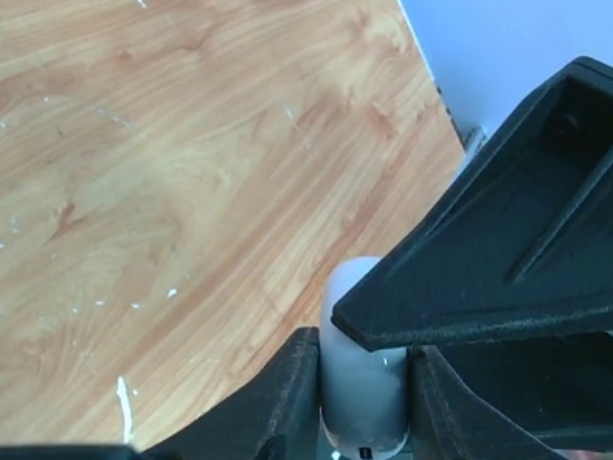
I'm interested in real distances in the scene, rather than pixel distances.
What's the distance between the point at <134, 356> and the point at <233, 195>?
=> 13.3 centimeters
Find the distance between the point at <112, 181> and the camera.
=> 34.4 centimeters
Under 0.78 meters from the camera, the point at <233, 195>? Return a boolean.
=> true
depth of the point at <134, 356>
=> 32.7 centimeters
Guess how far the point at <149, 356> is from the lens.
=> 33.4 centimeters
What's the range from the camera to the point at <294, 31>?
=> 51.7 centimeters
